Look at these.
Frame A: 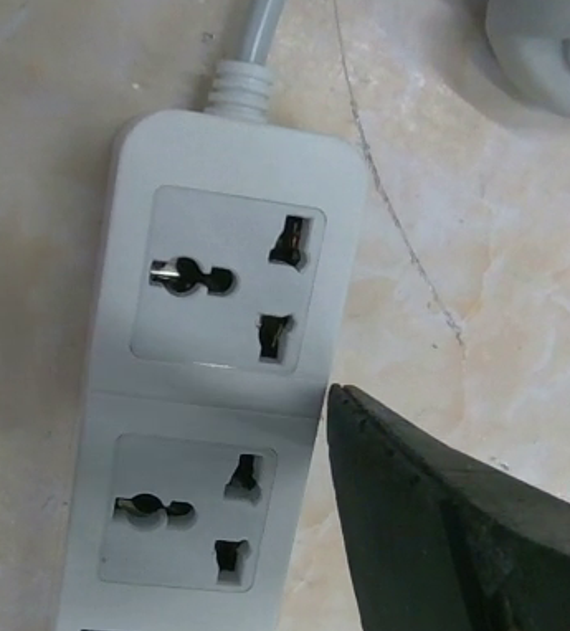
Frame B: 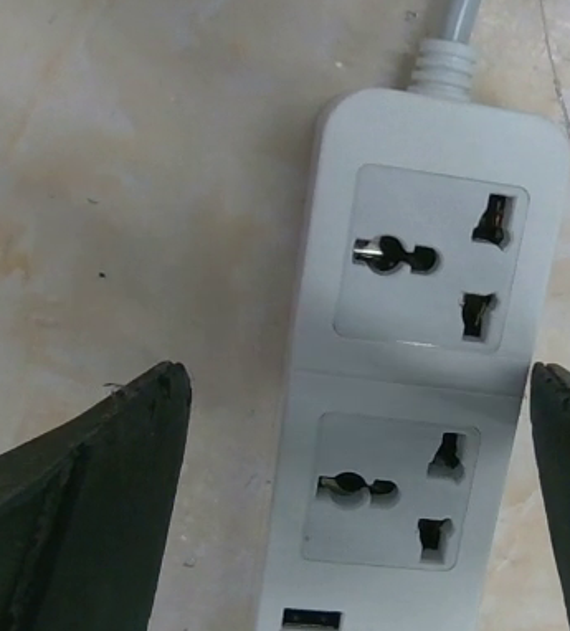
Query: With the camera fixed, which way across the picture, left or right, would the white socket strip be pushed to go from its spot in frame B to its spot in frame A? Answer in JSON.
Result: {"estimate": "left"}
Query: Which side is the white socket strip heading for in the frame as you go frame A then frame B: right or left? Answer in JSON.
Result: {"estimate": "right"}
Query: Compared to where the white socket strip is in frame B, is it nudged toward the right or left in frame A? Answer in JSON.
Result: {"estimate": "left"}
